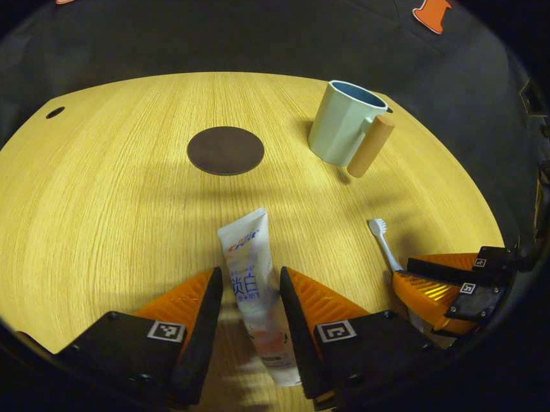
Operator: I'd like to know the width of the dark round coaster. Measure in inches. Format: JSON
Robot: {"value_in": 3.8}
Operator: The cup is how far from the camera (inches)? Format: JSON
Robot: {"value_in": 7.5}
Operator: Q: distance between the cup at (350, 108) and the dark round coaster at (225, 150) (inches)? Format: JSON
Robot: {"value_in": 6.3}
